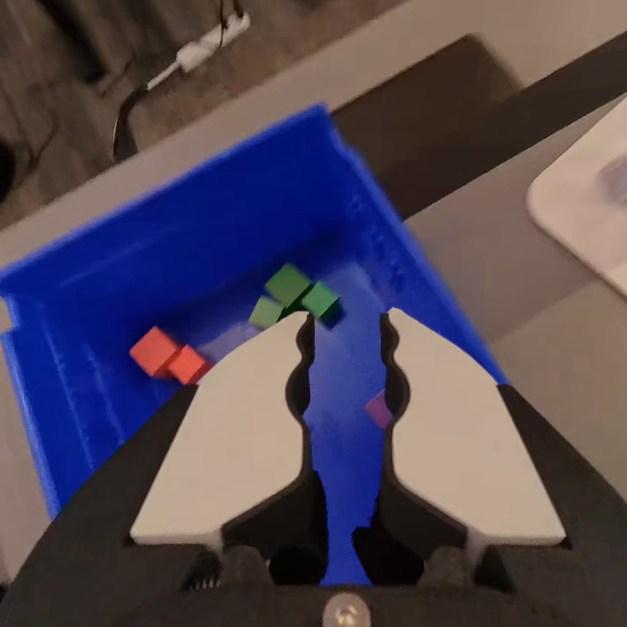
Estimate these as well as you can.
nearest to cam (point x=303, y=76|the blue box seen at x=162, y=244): blue box seen at x=162, y=244
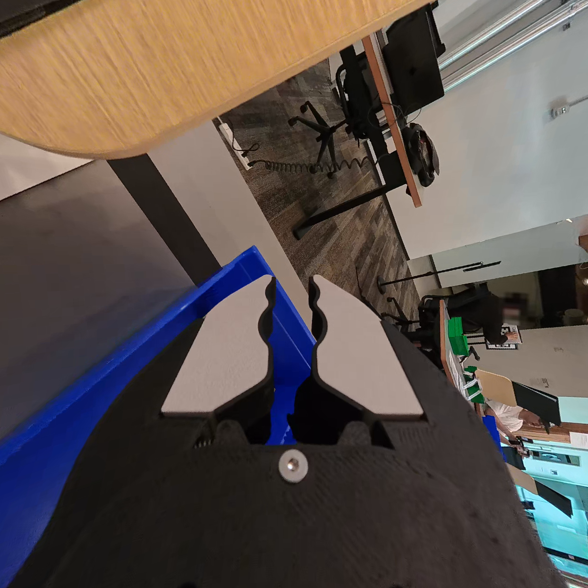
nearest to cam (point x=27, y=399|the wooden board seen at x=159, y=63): wooden board seen at x=159, y=63
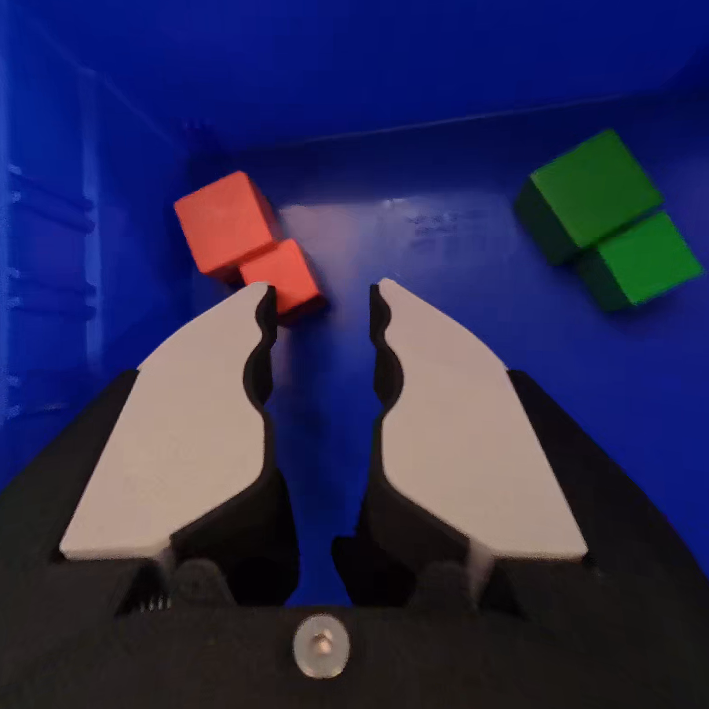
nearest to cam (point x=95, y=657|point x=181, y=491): point x=95, y=657
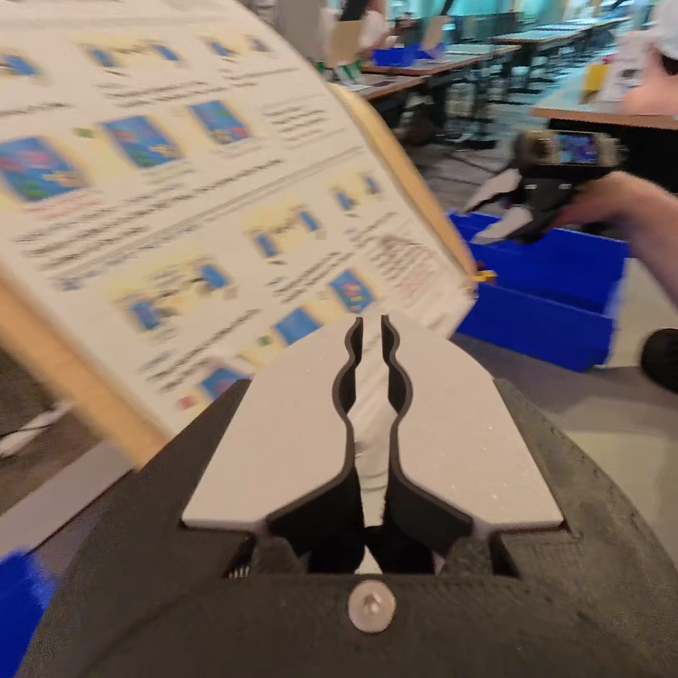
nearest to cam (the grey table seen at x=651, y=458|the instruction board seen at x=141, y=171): instruction board
